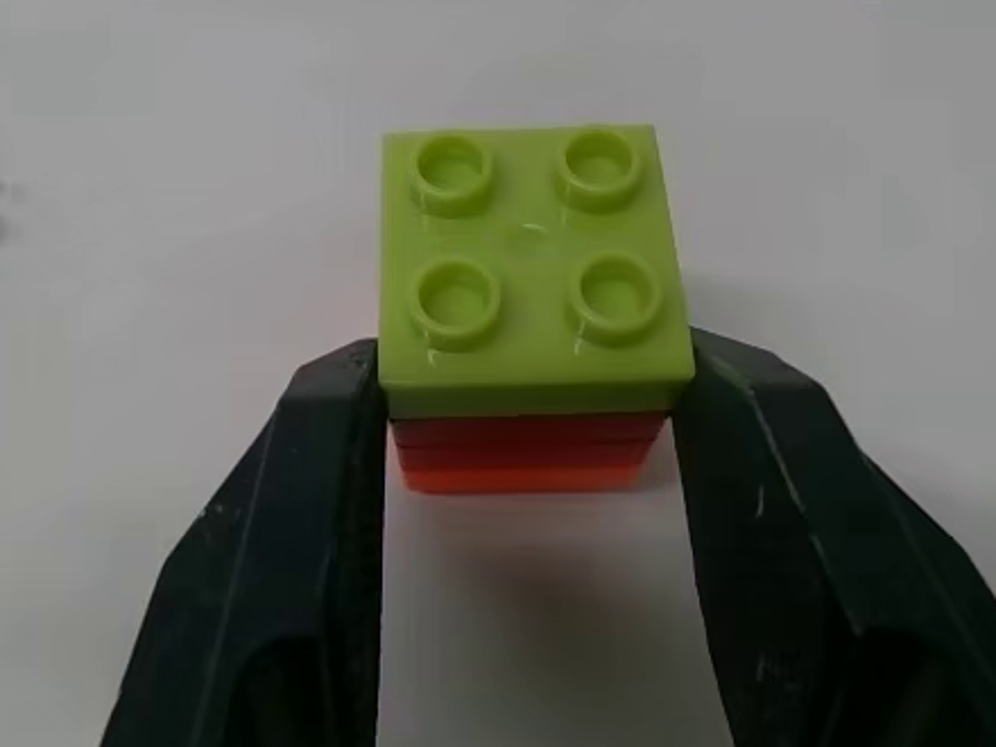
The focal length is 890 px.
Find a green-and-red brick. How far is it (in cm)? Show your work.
Position in the image: (533, 302)
Endpoints: (380, 313), (684, 304)
Size in the image = √((684 − 380)² + (313 − 304)²) = 304 px
Physical size ≈ 3.0 cm
Depth = focal length × physical size ÷ size in the image = 890 × 3.0 ÷ 304 = 8.8 cm
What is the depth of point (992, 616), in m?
0.06
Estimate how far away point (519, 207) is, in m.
0.09
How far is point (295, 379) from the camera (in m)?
0.08
